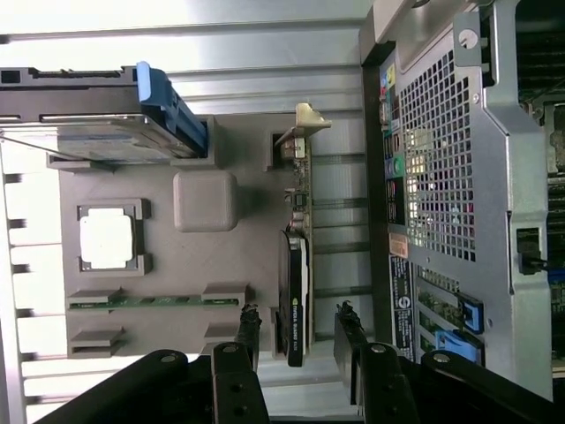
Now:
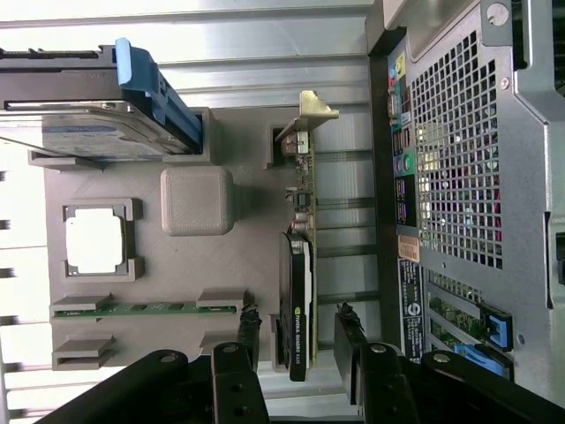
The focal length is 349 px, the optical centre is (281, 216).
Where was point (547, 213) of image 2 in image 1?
[509, 212]
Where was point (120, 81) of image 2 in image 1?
[141, 98]
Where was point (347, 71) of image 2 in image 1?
[342, 79]
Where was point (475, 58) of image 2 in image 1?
[452, 74]
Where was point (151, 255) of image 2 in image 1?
[159, 252]
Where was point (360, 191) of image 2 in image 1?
[354, 191]
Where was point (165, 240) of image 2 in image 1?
[172, 237]
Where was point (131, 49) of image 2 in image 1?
[150, 70]
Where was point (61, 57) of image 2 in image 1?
[88, 76]
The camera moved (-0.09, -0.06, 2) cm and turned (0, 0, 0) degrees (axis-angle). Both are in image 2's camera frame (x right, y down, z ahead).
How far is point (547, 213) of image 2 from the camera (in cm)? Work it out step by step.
Match in image 1: (509, 212)
Lens distortion: small
Without the rotation = (509, 212) rotated by (0, 0, 0) degrees = (509, 212)
Shift in x = 509 - 547 = -38 px
Pixels from centre = 509 - 281 = 228 px
Depth = (focal length * move right - pixels from centre * move ahead) / shift = (349 * (-0.09) - 228 * 2) / (-38) = (-31.41 - 456) / (-38) = -487.41 / (-38) = 12.8 cm
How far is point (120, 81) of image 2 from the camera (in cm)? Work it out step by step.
Match in image 1: (141, 98)
Lens distortion: small
Without the rotation = (141, 98) rotated by (0, 0, 0) degrees = (141, 98)
Shift in x = 141 - 120 = 21 px
Pixels from centre = 141 - 281 = -140 px
Depth = (focal length * move right - pixels from centre * move ahead) / shift = (349 * (-0.09) - (-140) * 2) / 21 = (-31.41 - (-280)) / 21 = 248.59 / 21 = 11.8 cm
